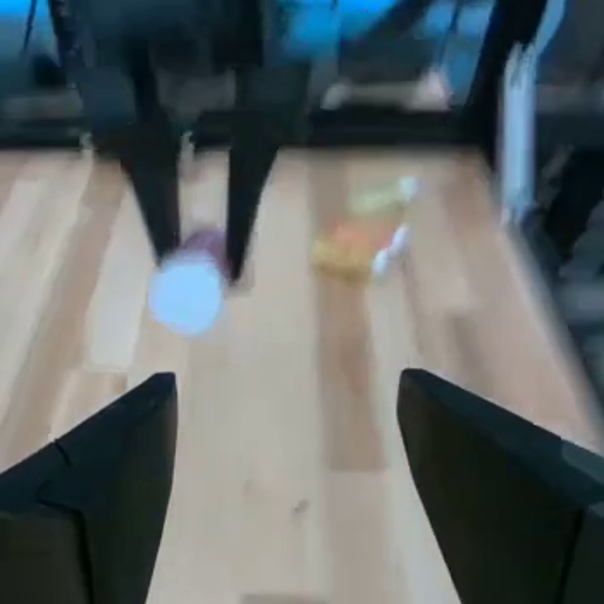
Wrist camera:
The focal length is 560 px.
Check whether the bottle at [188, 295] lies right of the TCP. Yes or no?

no

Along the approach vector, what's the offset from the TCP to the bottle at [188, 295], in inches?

3.7 in or so.

